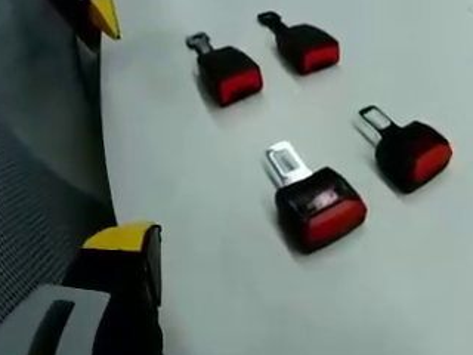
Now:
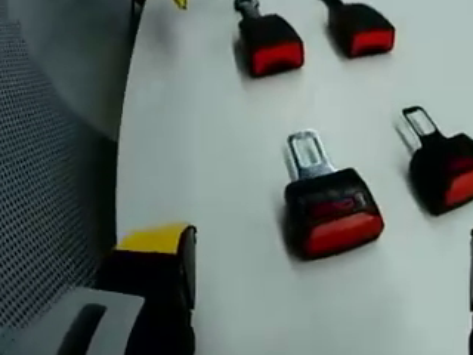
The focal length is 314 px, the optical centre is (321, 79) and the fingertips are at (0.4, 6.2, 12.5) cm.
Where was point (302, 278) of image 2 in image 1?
[306, 269]
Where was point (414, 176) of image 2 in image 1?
[381, 164]
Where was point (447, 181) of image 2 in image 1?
[411, 163]
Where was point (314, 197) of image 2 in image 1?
[301, 198]
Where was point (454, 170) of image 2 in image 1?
[415, 153]
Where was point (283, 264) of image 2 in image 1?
[286, 258]
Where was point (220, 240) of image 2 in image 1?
[227, 249]
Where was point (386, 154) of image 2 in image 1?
[352, 150]
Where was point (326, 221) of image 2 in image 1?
[317, 215]
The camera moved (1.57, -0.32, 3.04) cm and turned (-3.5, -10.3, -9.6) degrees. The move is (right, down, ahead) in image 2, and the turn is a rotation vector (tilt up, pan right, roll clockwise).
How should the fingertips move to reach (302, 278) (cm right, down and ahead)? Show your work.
In image 1: (306, 269)
Lens distortion: too large to triangulate
Depth by eye: about 15.9 cm
Right of the camera: about -1.1 cm
Down from the camera: about 11.8 cm
From the fingertips = (right, down, depth) - fingertips = (-1.1, 11.8, 15.9) - (0.4, 6.2, 12.5) = (-1.5, 5.6, 3.4) cm
Between the fingers? no
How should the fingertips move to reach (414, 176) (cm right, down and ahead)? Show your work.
In image 1: (381, 164)
Lens distortion: too large to triangulate
Depth by eye: about 20.7 cm
Right of the camera: about 6.6 cm
Down from the camera: about 6.8 cm
From the fingertips = (right, down, depth) - fingertips = (6.6, 6.8, 20.7) - (0.4, 6.2, 12.5) = (6.2, 0.6, 8.2) cm
Between the fingers? no
